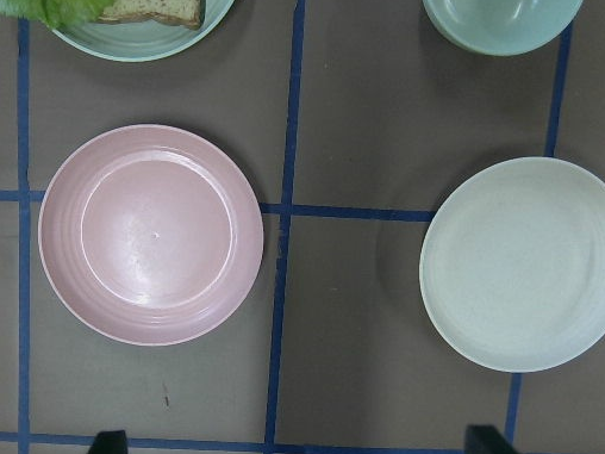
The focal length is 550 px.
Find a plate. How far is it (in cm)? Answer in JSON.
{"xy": [523, 271], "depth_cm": 52.8}
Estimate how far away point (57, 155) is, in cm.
50.9
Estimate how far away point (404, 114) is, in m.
0.509
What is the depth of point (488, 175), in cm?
49.8
